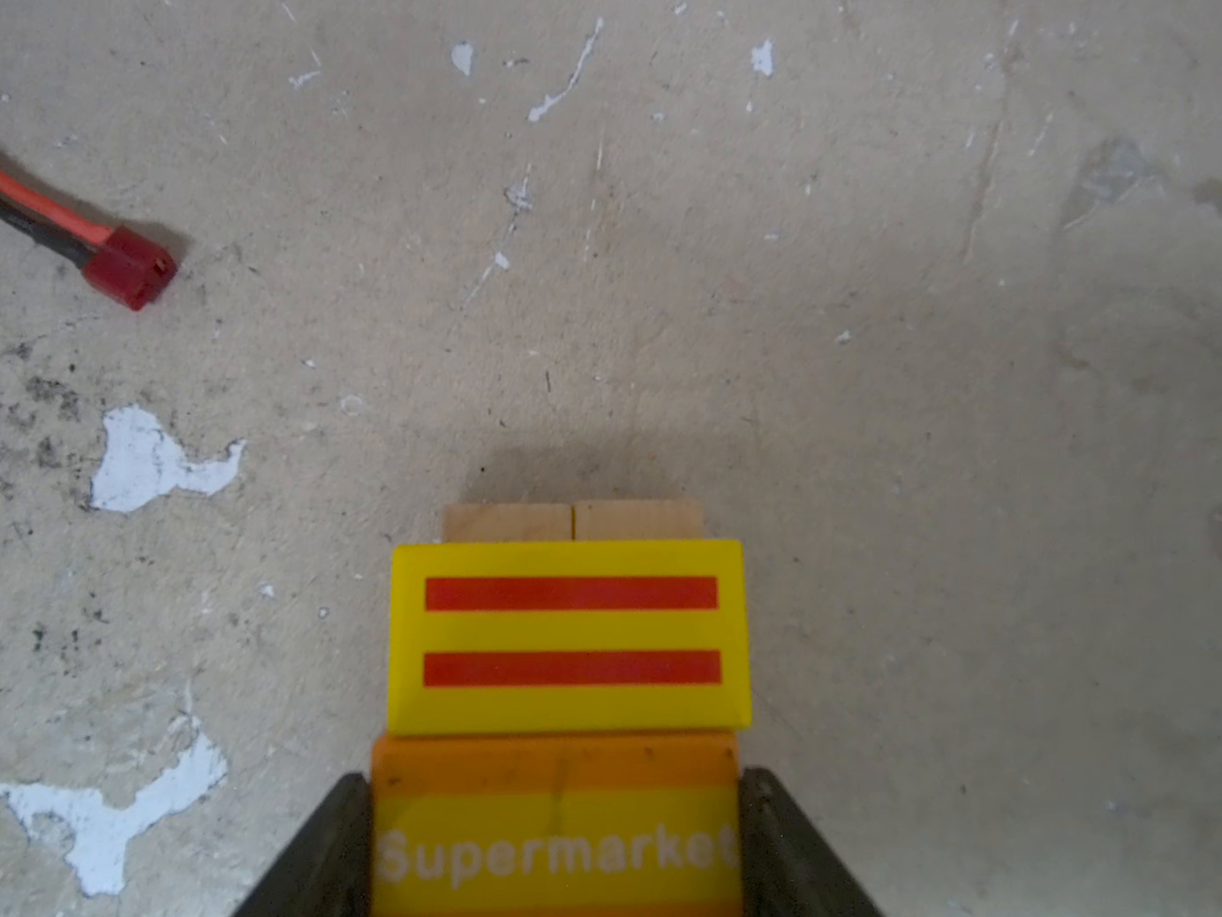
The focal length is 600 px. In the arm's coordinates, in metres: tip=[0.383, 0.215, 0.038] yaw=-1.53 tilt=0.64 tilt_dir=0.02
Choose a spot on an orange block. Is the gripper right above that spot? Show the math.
Orange block: pixel (554, 860)
Spot straight below the gripper: (541, 811)
Gap right in the picture ≈ 0.002 m
Gap up in the picture ≈ -0.006 m
Picture right, in the arm's axes = (cos(yaw), sin(yaw)) = (cos(-1.53), sin(-1.53)) = (0.041, -0.999)
Picture up, in the arm's axes = (-sin(yaw), cos(yaw)) = (0.999, 0.041)
Move = gap right × picture right + gap up × picture up = 0.002 × (0.041, -0.999) + (-0.006) × (0.999, 0.041) = (-0.006, -0.002) m
Target = tip + move = (0.383, 0.215) + (-0.006, -0.002) = (0.377, 0.213) m
Distance to move = √((-0.006)² + (-0.002)²) = 0.006 m
Lined up (within 0.02 m)? 0.006 < 0.02, so yes
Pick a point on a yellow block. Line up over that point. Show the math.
Yellow block: pixel (569, 635)
Spot straight below the gripper: (541, 811)
Gap right in the picture ≈ 0.004 m
Gap up in the picture ≈ 0.026 m
Picture right, in the arm's axes = (cos(yaw), sin(yaw)) = (cos(-1.53), sin(-1.53)) = (0.041, -0.999)
Picture up, in the arm's axes = (-sin(yaw), cos(yaw)) = (0.999, 0.041)
Move = gap right × picture right + gap up × picture up = 0.004 × (0.041, -0.999) + 0.026 × (0.999, 0.041) = (0.026, -0.003) m
Target = tip + move = (0.383, 0.215) + (0.026, -0.003) = (0.409, 0.212) m
Distance to move = √(0.026² + (-0.003)²) = 0.026 m
Lined up before moving (within 0.02 m)? 0.026 ≥ 0.02, so no
